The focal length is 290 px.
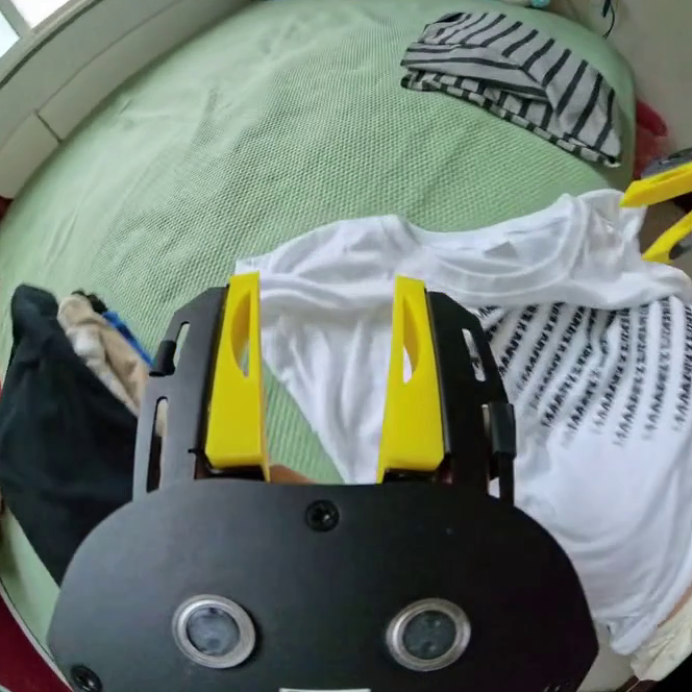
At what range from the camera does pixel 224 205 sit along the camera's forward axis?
0.372m

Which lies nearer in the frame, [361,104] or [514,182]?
[514,182]

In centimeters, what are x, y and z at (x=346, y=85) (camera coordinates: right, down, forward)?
(0.8, -46.9, 39.4)

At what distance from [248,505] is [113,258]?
1.755ft

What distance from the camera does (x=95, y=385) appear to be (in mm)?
216

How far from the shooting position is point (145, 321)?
0.344 m

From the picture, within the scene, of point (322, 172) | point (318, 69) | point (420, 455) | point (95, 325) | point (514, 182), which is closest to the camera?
point (420, 455)

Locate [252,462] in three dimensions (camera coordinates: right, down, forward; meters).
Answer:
(-0.022, 0.029, 0.067)

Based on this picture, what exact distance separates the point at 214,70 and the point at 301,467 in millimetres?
1009

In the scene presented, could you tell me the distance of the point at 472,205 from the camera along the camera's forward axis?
12.10 inches

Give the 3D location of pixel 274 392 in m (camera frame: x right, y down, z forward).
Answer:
(-0.075, 0.050, 0.306)

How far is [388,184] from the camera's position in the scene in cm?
33.7

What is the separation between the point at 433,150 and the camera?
1.077 feet

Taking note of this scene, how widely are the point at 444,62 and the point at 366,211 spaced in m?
0.311

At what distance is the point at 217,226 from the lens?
36.5 cm

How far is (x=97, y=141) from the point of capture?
1.911 ft

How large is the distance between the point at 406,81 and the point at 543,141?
252mm

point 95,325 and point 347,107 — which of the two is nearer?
point 95,325

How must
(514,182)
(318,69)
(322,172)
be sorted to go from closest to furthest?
(514,182)
(322,172)
(318,69)

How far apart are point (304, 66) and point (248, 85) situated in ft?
0.456

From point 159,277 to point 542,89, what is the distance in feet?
2.092

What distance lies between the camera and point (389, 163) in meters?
0.342

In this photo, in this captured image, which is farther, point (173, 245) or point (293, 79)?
point (293, 79)
